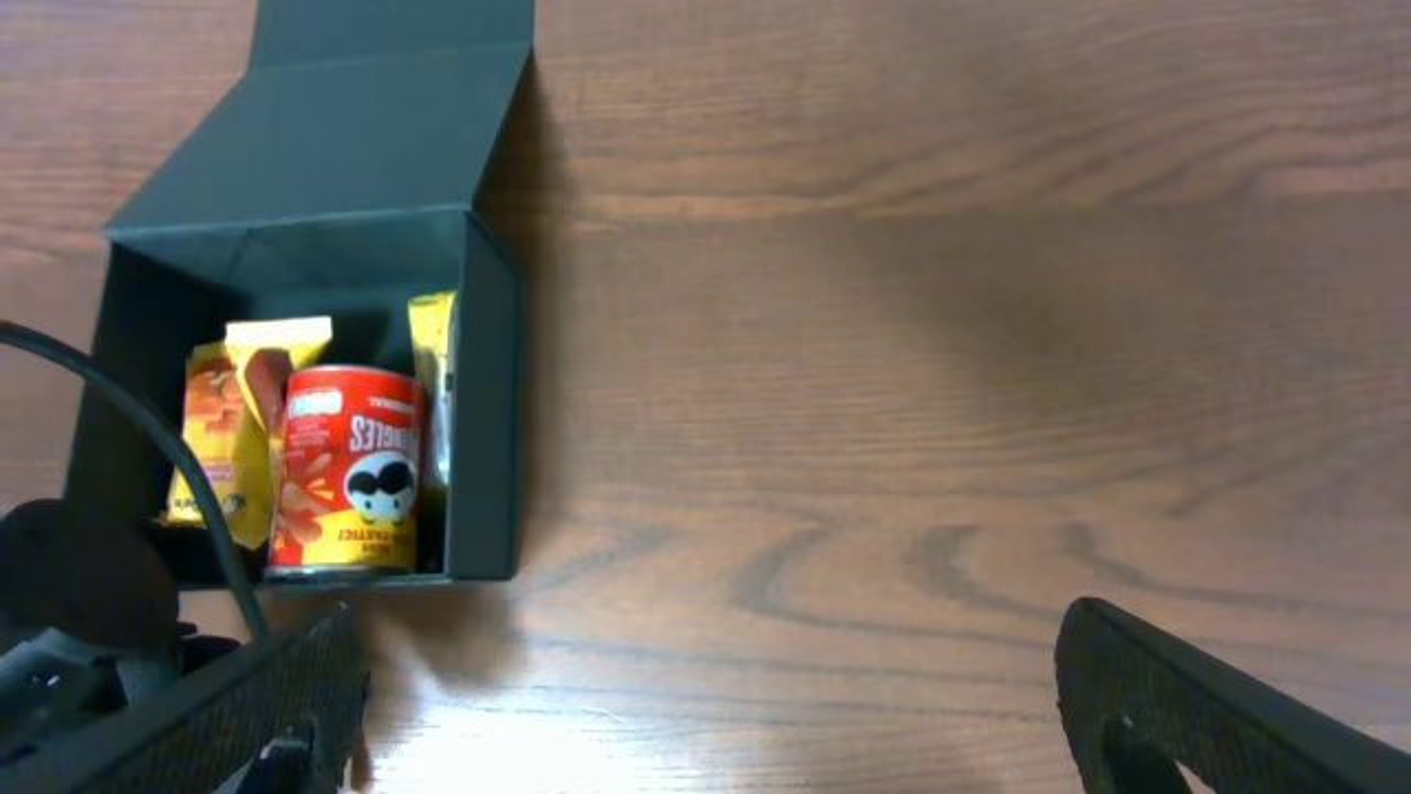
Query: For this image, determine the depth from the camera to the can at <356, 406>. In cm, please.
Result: It's roughly 35.2 centimetres from the lens.
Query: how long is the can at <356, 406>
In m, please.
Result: I'd say 0.100 metres.
